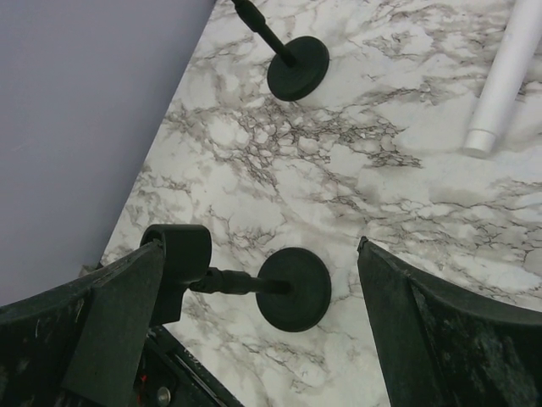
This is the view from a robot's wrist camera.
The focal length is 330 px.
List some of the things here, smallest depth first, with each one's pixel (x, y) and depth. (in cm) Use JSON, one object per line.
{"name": "white cylindrical tube", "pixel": [490, 119], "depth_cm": 34.2}
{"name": "black round-base stand", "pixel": [308, 298], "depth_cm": 41.7}
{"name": "black round-base stand", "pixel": [296, 81], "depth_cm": 51.8}

